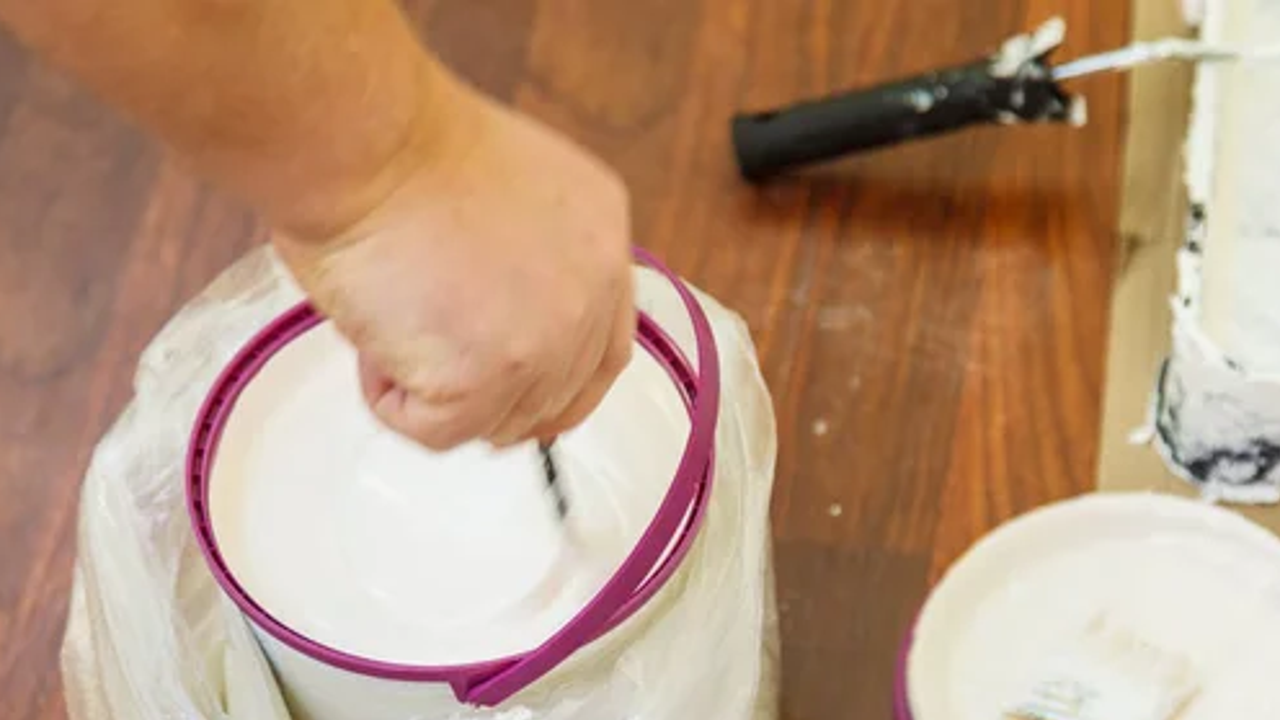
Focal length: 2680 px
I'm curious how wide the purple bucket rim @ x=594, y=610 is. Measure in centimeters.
Approximately 21.0 cm.
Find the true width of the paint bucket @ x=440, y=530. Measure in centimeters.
Approximately 21.6 cm.
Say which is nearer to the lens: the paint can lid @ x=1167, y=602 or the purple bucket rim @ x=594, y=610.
The purple bucket rim.
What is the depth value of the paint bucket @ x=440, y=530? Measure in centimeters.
Approximately 112.9 cm.
